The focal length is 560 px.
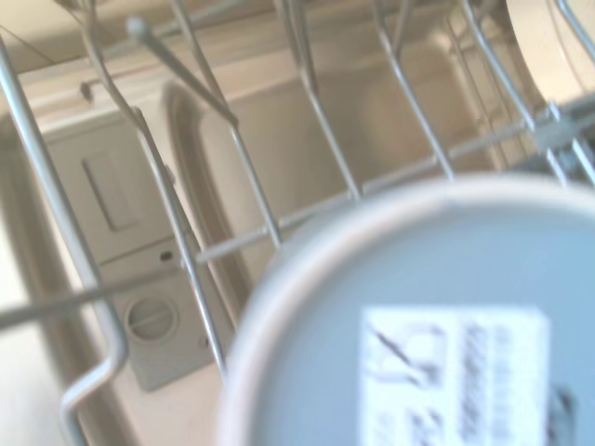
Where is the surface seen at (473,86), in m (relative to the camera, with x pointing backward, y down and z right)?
(-0.503, -0.125, 0.151)

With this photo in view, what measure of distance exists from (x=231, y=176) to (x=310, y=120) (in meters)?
0.08

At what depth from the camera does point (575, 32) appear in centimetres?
38.6

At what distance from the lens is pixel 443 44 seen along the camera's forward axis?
0.51 meters

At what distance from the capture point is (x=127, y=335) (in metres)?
0.40

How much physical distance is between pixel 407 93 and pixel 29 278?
1.084 ft

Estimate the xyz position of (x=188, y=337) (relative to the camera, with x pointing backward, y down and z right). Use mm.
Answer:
(-399, 80, -84)

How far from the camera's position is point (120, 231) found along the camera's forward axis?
400mm

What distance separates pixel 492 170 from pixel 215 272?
0.27m

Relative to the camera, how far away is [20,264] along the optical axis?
1.257 ft

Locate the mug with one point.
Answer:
[419,326]

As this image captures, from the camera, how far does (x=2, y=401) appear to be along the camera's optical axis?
1.241 feet

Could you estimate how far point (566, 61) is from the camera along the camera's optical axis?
1.329 ft

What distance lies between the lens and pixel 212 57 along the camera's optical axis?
1.499ft

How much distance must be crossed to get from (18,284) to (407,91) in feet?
1.11
